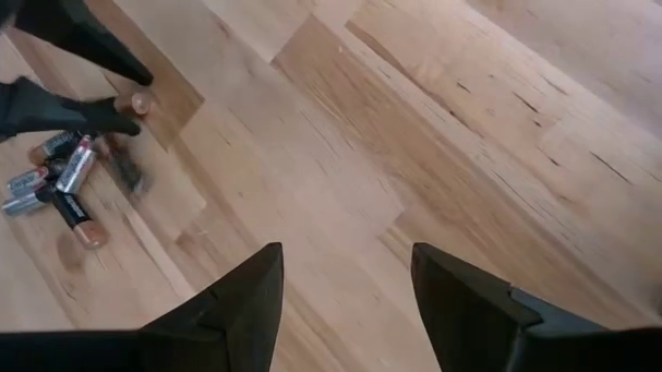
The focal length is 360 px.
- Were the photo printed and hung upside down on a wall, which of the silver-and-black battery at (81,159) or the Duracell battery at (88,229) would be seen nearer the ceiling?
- the Duracell battery
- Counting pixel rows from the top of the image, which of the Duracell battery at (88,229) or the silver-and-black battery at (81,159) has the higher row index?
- the Duracell battery
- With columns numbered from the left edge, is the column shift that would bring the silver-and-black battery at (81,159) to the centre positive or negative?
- positive
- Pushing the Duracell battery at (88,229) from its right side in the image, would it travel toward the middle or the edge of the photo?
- the edge
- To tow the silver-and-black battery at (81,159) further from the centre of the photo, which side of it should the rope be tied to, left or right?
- left
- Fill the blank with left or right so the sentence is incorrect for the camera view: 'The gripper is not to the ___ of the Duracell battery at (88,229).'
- right
